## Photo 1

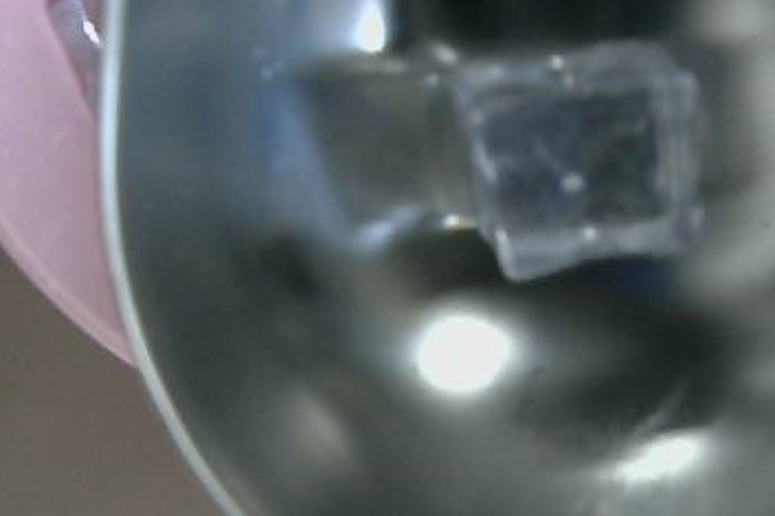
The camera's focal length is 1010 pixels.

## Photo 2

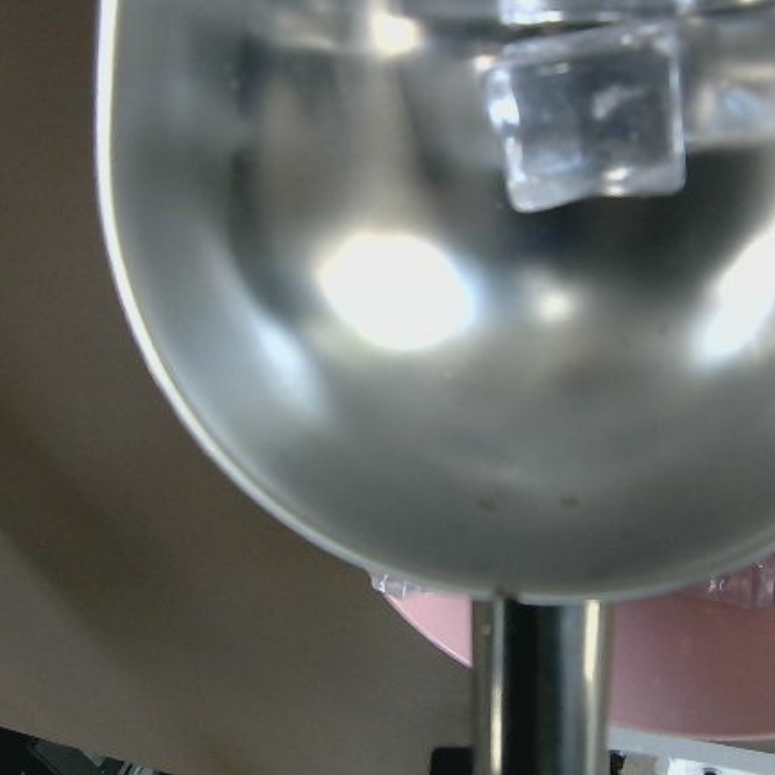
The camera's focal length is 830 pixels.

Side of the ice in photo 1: right.
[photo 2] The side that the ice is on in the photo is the right.
